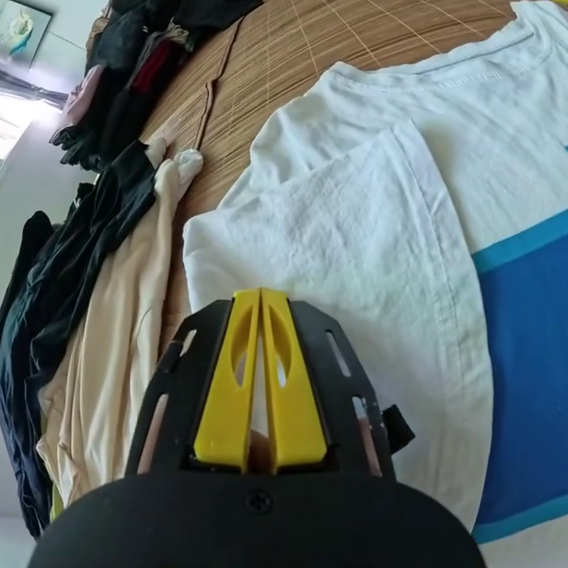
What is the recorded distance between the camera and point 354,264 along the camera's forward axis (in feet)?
0.55

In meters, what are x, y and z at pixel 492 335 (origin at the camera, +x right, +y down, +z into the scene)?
(0.109, 0.024, 0.108)

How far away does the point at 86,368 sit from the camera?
0.27 m

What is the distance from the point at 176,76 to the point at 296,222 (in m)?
1.06

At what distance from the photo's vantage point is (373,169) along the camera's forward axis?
17.5cm

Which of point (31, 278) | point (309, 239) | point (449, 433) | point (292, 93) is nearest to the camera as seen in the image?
point (449, 433)

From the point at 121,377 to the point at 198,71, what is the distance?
2.678 feet

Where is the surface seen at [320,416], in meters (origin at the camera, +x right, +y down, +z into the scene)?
(0.011, 0.038, 0.069)

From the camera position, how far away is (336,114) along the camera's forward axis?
21.1 cm

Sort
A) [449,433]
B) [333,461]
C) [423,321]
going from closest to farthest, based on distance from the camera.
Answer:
[333,461]
[449,433]
[423,321]

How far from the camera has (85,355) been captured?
0.879ft

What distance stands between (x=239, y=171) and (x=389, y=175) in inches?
6.84

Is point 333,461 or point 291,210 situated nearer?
point 333,461

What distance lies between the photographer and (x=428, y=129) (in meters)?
0.16

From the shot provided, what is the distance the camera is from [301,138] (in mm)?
220

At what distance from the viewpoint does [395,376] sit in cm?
13.1

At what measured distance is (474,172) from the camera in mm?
133

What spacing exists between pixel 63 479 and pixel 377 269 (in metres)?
0.52

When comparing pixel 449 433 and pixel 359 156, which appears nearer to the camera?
pixel 449 433

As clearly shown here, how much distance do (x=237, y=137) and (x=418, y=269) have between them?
0.28 metres

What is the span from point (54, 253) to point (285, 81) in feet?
1.79

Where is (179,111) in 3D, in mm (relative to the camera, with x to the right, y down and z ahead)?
(-219, -384, 475)

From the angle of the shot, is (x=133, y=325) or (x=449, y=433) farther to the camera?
(x=133, y=325)
